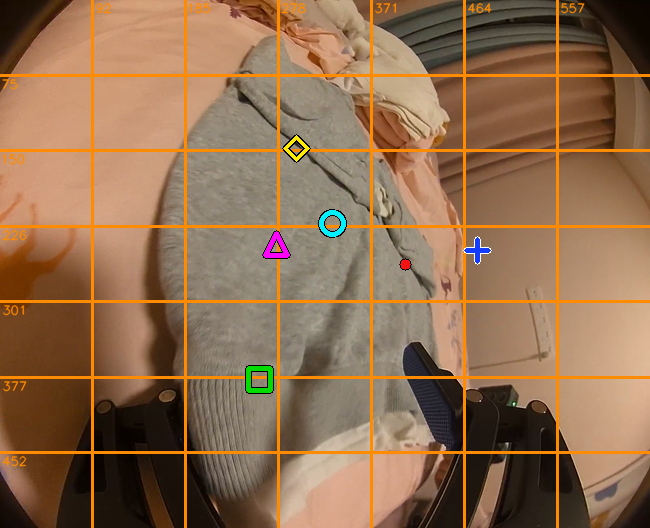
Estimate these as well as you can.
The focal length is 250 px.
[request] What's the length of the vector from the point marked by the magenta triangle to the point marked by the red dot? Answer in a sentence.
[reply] They're about 0.285 metres apart.
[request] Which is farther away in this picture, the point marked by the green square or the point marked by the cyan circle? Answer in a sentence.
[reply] That's the point marked by the cyan circle.
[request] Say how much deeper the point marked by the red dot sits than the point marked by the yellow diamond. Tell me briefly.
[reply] Roughly 0.180 metres.
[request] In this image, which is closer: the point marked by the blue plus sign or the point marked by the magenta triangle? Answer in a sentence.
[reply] The point marked by the magenta triangle is nearer.
